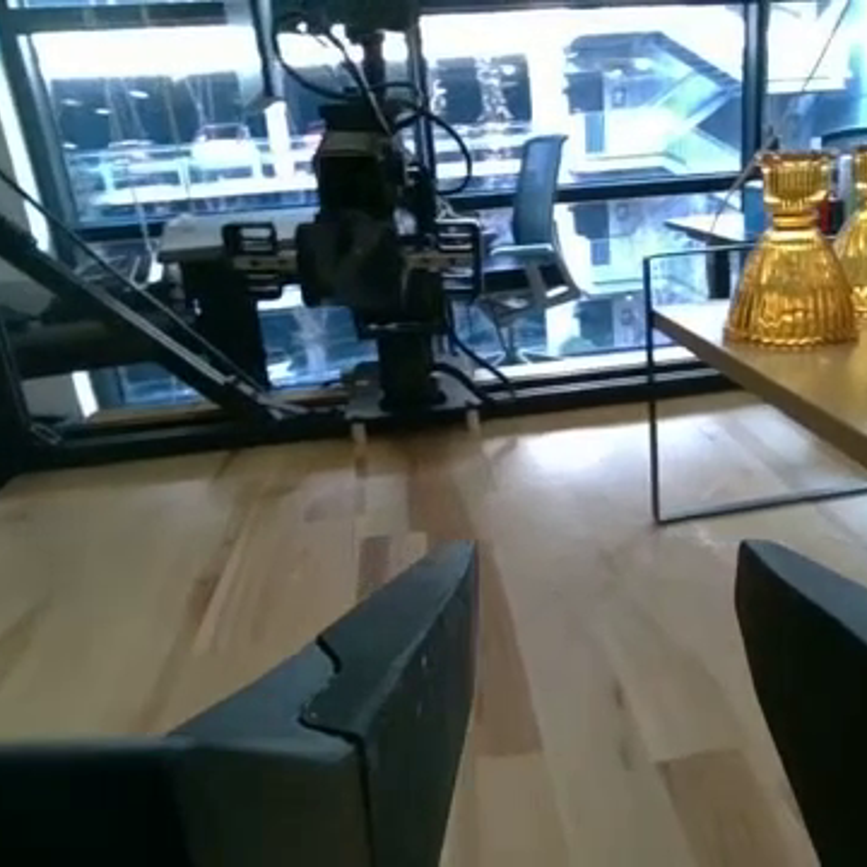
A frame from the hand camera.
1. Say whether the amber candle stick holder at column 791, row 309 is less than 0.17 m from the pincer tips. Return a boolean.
false
